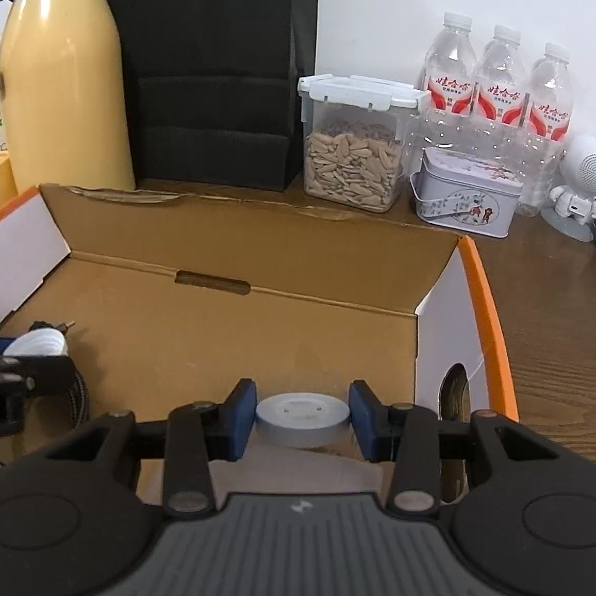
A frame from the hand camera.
**Question:** If a bug swapped left and right in a detector, which object would it wrongly call the left one, the white disc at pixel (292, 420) or the yellow thermos jug?
**Answer:** the white disc

**Question:** After turning this image 90 degrees to the left, is the yellow thermos jug in the top or bottom half?
**Answer:** bottom

**Question:** A robot ignoring depth compares the image sizes of the white disc and the yellow thermos jug. Would it underestimate or overestimate the true size of the white disc relative to the yellow thermos jug?
**Answer:** overestimate

**Question:** With two side-by-side cameras at this spot, which would have the bigger pixel offset between views: the white disc or the yellow thermos jug?
**Answer:** the white disc

